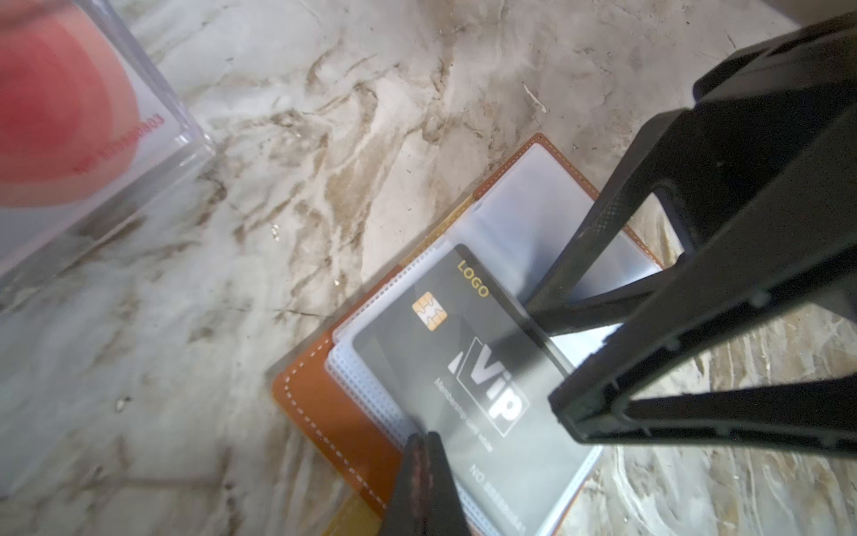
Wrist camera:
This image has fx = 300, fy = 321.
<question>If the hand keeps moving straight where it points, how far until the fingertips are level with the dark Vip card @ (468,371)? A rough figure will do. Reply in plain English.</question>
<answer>Roughly 19mm.</answer>
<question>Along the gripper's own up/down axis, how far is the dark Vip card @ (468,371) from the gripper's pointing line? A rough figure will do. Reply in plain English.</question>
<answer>Around 15mm up, I think.</answer>
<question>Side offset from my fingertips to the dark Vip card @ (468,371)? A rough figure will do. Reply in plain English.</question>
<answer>It's 17mm right.</answer>
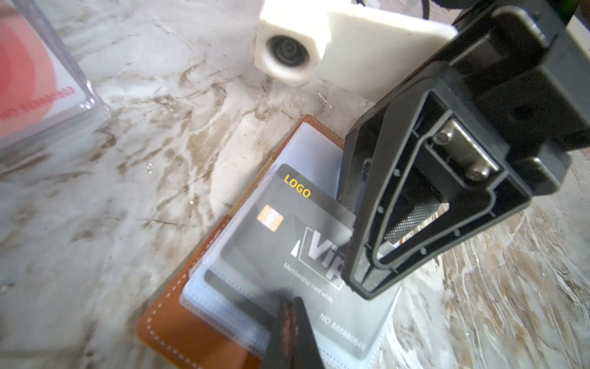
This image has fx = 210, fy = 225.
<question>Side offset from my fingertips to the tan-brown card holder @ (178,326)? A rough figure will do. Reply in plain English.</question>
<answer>It's 45mm left.</answer>
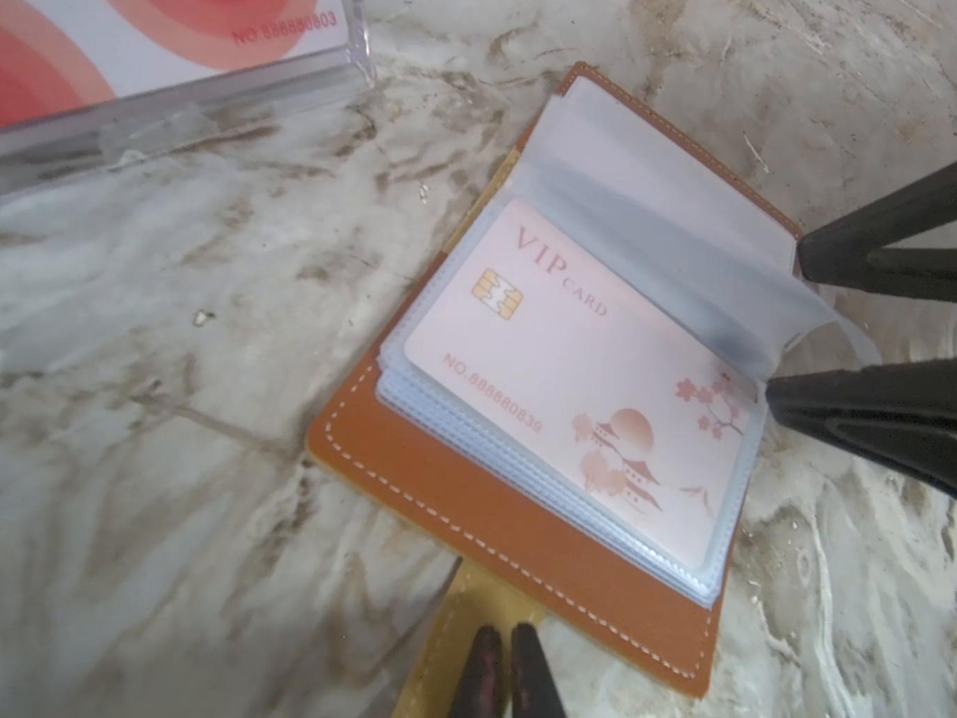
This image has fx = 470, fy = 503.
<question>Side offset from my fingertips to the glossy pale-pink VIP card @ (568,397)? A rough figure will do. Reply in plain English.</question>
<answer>It's 16mm right.</answer>
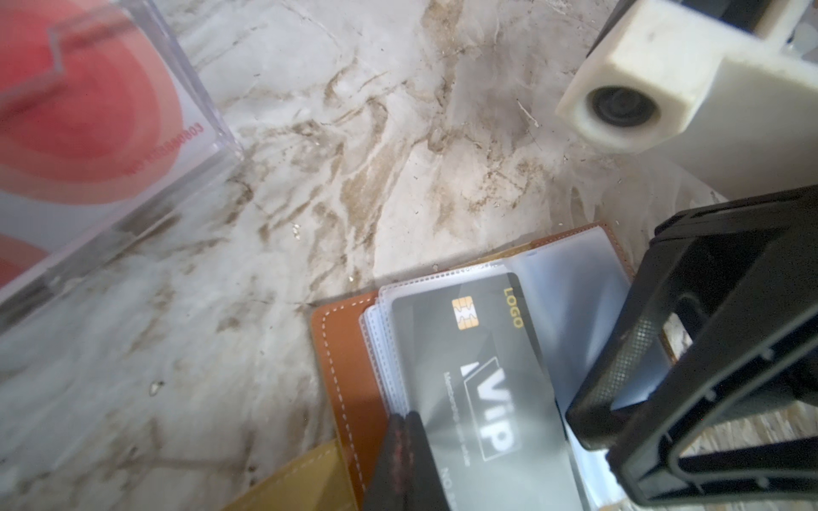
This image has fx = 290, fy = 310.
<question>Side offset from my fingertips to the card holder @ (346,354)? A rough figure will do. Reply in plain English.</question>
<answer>It's 19mm left.</answer>
